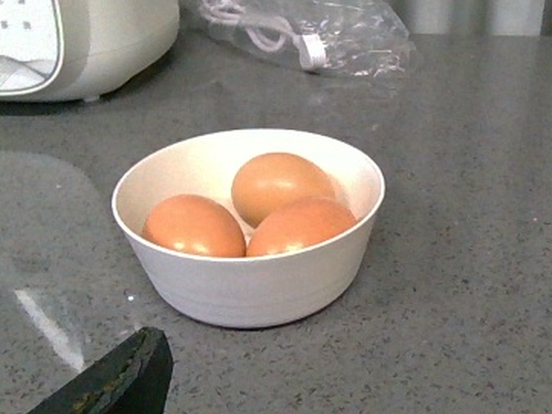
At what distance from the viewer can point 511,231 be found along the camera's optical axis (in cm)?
31.6

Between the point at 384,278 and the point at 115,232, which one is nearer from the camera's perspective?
the point at 384,278

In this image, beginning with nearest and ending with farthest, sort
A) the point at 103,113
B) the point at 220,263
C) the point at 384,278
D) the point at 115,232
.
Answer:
1. the point at 220,263
2. the point at 384,278
3. the point at 115,232
4. the point at 103,113

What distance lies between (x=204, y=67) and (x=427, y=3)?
27.1cm

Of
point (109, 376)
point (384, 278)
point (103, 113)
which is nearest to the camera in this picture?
point (109, 376)

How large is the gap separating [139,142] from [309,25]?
0.213 metres

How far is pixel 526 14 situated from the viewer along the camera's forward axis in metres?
0.650

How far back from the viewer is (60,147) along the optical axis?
434 mm

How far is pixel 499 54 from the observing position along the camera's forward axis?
1.957 ft

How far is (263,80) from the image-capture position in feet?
1.776

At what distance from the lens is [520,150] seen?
404 millimetres

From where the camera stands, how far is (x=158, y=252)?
0.777ft

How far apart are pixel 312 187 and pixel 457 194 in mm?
110

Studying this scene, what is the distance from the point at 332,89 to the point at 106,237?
0.846 ft

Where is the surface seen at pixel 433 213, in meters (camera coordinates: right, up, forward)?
(0.089, -0.003, 0.336)

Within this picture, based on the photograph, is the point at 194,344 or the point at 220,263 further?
the point at 194,344

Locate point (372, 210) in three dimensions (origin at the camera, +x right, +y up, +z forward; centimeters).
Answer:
(4.0, -0.1, 24.9)

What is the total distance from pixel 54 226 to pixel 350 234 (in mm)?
183

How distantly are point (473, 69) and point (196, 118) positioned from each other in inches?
10.57

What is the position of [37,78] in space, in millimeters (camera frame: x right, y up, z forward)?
(-165, 90, 451)

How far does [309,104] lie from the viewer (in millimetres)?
488

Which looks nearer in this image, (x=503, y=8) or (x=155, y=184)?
(x=155, y=184)

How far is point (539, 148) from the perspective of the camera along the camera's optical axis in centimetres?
40.3
